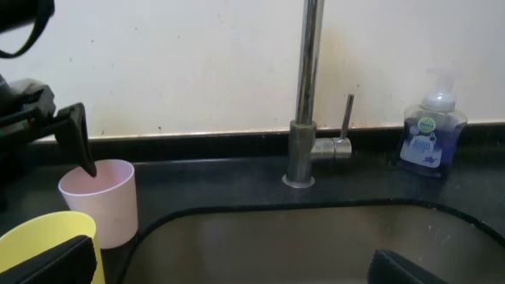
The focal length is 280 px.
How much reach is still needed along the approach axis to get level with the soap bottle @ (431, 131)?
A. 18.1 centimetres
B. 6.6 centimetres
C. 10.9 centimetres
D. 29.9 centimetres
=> D
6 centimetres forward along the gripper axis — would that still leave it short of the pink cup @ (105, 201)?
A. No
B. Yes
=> B
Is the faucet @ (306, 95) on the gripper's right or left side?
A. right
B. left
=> A
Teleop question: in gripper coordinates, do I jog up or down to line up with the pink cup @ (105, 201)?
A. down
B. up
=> A
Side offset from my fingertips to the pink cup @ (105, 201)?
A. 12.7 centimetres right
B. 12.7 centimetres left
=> B
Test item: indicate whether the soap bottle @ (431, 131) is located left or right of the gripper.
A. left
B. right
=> B
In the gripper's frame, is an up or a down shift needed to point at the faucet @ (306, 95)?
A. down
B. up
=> A
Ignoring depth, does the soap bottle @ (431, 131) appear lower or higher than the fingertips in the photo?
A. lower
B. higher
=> B
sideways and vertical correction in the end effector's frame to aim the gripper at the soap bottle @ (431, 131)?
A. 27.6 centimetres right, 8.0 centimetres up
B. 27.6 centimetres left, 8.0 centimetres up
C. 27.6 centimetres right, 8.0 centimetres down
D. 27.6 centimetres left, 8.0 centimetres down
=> C
